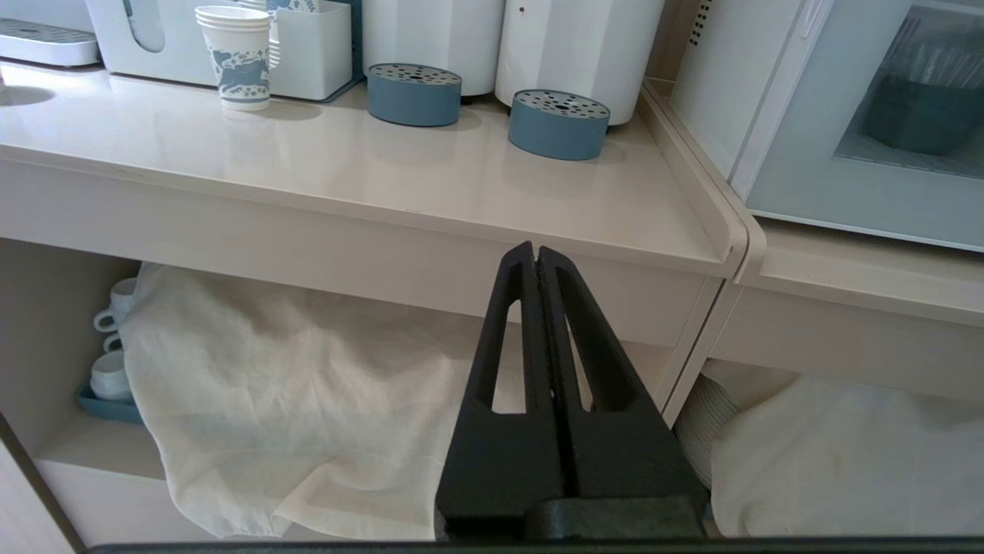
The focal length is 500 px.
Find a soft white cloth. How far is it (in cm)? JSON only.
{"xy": [298, 382], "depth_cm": 69.7}
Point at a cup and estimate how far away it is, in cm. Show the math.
Position in the image: (108, 320)
Opposite edges: (100, 332), (133, 278)
Span in pixels = √((133 − 100)² + (332 − 278)²) = 63 px
Physical span ≈ 10.3 cm
Depth = focal length × physical span / span in pixels = 500 × 10.3 / 63 = 81.7 cm
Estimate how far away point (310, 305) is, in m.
0.719
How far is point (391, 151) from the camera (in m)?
0.533
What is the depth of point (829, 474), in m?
0.669
